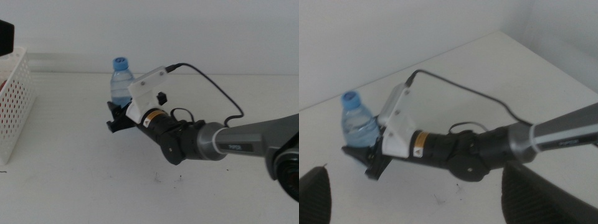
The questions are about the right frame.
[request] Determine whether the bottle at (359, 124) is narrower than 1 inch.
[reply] No.
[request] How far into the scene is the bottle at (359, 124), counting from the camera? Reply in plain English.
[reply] Measured from the camera, the bottle at (359, 124) is 45.5 centimeters away.
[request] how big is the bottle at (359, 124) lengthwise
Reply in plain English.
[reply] The estimated length of the bottle at (359, 124) is 9.8 centimeters.
